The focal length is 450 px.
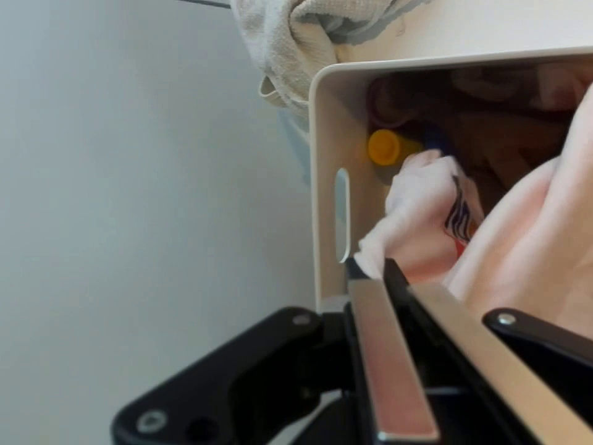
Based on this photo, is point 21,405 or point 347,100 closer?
point 347,100

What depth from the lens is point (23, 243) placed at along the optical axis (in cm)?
72.4

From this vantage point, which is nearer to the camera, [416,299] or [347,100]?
[416,299]

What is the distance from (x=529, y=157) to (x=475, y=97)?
0.245 feet

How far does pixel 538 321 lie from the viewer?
122mm

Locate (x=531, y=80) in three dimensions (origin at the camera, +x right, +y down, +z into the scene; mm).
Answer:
(203, -123, 397)

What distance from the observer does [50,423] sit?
783 mm

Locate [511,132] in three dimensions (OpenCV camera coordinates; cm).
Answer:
(20.2, -8.5, 43.1)

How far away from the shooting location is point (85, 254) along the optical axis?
760 millimetres

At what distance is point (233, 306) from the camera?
0.821m

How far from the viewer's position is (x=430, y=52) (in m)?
0.479

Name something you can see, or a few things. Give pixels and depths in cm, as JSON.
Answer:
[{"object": "nubby grey-beige cloth", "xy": [293, 49], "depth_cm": 48.3}, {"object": "round yellow cap", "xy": [385, 147], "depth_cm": 46.6}]

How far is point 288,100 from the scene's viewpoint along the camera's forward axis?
524 millimetres

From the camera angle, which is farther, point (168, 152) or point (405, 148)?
point (168, 152)

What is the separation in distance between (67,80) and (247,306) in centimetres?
47.4

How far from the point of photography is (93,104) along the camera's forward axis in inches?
28.48

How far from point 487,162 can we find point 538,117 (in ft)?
0.191

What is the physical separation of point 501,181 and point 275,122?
36.9 centimetres
